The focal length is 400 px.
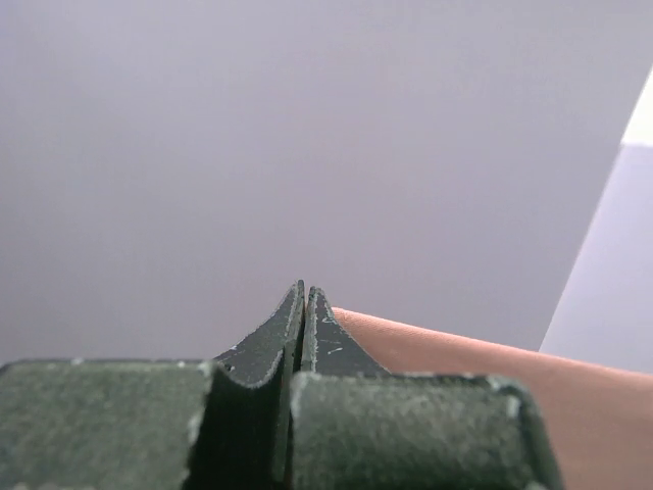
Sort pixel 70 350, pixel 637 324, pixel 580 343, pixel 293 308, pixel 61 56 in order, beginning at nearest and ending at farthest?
pixel 293 308 < pixel 61 56 < pixel 70 350 < pixel 637 324 < pixel 580 343

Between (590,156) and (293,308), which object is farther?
(590,156)

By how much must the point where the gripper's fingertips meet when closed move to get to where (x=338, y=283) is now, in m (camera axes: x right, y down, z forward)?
(0.029, 0.046, 0.567)

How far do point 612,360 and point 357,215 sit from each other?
62.1cm

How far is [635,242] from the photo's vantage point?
805mm

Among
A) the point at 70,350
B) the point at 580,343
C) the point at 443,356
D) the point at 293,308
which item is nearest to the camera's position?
the point at 293,308

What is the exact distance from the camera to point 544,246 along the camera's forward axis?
86.0 cm

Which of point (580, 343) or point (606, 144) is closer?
point (606, 144)

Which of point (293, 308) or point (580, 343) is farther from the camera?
point (580, 343)

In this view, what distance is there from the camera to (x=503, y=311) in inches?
34.64

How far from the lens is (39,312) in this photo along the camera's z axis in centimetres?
56.1

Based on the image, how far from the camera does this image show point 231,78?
21.59 inches

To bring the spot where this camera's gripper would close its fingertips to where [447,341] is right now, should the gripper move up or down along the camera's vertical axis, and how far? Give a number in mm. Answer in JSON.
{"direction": "down", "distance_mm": 32}

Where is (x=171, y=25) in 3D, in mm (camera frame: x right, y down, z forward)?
(-197, -286, 508)

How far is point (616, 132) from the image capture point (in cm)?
82.0

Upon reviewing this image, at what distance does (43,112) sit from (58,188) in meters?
0.096

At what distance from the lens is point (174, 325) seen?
2.076 feet

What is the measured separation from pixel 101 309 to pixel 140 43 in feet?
1.230

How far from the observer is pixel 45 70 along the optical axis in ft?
1.577

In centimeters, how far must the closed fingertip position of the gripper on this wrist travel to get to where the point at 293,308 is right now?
3.2

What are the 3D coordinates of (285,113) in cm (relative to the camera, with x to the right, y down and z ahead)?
(-5.9, -19.8, 59.0)

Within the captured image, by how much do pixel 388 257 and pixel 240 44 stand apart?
423 mm

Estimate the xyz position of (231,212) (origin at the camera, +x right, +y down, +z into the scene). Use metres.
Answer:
(-0.144, -0.053, 0.613)

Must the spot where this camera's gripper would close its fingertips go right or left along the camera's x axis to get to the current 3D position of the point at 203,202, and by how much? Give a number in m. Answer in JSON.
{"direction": "left", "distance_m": 0.175}

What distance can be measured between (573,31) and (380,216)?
0.483 metres

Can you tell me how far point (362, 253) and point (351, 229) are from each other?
5.3 centimetres

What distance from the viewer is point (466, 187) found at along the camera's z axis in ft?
2.448
